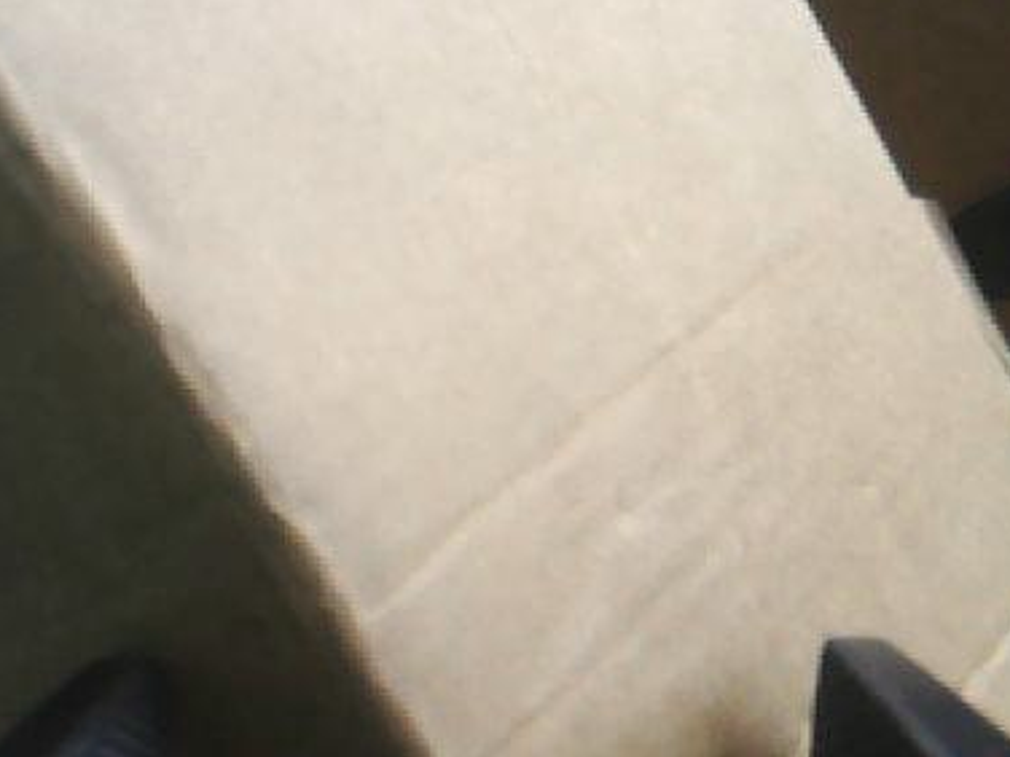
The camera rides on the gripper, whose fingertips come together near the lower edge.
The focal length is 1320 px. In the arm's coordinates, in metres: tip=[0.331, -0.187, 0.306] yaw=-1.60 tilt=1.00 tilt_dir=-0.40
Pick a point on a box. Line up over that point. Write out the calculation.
Box: at (355, 272)
Where the gripper would land: (498, 739)
Gap right in the picture ≈ -0.022 m
Gap up in the picture ≈ 0.034 m
Picture right, in the arm's axes = (cos(yaw), sin(yaw)) = (cos(-1.60), sin(-1.60)) = (-0.029, -1.000)
Picture up, in the arm's axes = (-sin(yaw), cos(yaw)) = (1.000, -0.029)
Move = gap right × picture right + gap up × picture up = -0.022 × (-0.029, -1.000) + 0.034 × (1.000, -0.029) = (0.035, 0.021) m
New position = tip + move = (0.331, -0.187) + (0.035, 0.021) = (0.366, -0.166) m
Distance to move = √(0.035² + 0.021²) = 0.041 m
Lined up before the move (within 0.02 m)? 0.041 ≥ 0.02, so no
